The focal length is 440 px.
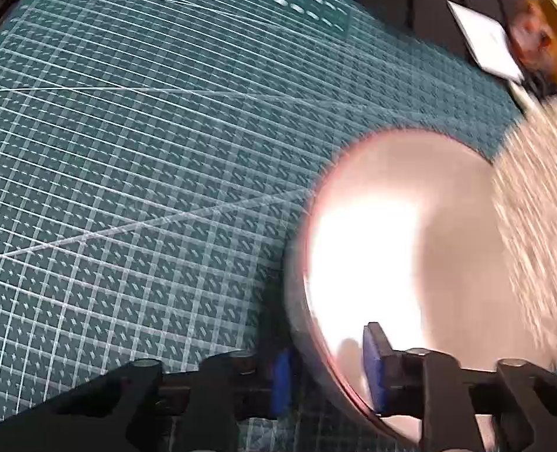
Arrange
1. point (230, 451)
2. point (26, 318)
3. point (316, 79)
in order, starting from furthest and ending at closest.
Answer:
point (316, 79)
point (26, 318)
point (230, 451)

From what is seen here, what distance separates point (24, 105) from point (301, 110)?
136mm

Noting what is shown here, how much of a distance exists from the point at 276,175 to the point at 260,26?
0.095 m

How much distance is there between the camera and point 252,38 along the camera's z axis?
223 mm

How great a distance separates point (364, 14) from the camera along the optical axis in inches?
10.54

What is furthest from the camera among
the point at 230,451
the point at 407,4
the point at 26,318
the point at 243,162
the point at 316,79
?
the point at 407,4

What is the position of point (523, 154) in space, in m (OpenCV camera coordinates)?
(0.085, -0.026, 0.134)

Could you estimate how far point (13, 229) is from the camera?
147mm

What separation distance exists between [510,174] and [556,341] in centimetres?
6.2

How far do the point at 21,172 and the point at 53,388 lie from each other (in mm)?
85

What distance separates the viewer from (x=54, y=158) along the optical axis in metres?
0.162

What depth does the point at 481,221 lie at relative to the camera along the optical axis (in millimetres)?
153

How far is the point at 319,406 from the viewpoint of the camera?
0.554 ft

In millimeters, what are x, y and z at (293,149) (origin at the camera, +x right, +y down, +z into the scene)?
(7, -37, 207)

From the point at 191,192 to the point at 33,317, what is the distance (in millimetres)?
83

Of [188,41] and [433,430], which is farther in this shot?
[188,41]

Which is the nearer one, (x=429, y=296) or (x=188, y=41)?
(x=429, y=296)

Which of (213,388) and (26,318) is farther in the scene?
(26,318)

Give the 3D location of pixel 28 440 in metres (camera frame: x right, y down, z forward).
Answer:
(-0.046, 0.037, 0.061)

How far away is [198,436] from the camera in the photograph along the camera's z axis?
0.067 m

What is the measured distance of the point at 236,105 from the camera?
20.3 centimetres

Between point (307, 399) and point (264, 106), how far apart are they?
0.451 feet

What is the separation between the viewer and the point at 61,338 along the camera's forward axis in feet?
0.467
